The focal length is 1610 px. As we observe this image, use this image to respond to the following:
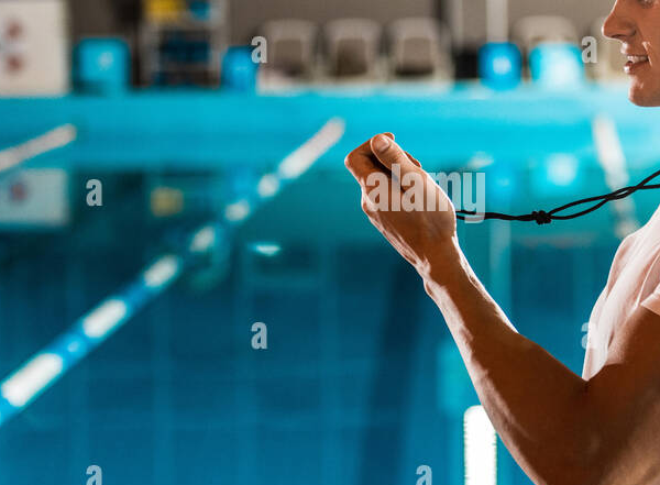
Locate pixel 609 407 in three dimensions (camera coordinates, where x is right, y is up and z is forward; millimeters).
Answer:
(204, -121, 1165)

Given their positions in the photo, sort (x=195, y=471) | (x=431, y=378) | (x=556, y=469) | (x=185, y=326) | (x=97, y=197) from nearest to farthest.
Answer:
(x=556, y=469), (x=195, y=471), (x=431, y=378), (x=185, y=326), (x=97, y=197)

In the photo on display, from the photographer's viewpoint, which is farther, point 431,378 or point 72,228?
point 72,228

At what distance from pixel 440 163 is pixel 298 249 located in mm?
3772

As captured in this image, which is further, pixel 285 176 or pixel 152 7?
pixel 152 7

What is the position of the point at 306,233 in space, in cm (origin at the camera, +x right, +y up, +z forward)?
(-14, 5, 969)

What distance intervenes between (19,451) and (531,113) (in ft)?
35.2

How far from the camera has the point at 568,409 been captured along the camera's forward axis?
1.18m

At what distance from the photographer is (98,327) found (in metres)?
6.91

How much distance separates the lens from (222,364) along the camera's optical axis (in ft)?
20.4

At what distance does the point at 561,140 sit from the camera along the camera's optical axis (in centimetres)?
1478

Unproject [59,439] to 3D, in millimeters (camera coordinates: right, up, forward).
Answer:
(-853, -624, 5153)

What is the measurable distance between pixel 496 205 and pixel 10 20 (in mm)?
8467

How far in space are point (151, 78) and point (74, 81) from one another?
131 cm

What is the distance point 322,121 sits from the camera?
16050mm

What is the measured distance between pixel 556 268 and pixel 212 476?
12.5 ft

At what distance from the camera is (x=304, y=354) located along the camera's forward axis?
252 inches

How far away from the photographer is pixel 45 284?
799 centimetres

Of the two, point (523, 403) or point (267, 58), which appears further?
point (267, 58)

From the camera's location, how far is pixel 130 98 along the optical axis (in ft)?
53.0

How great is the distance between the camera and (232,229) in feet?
32.5

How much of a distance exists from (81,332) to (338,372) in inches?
50.4

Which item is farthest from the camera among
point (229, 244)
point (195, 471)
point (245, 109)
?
point (245, 109)
